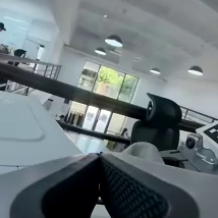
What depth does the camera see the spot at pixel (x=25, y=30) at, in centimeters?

419.8 centimeters

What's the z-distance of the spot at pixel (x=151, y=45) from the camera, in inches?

223.5 inches

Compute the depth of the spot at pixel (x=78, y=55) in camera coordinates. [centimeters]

553.3 centimeters

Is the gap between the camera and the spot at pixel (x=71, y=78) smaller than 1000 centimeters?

yes

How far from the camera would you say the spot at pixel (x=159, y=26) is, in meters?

4.534 meters

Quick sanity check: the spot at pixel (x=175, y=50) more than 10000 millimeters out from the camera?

no

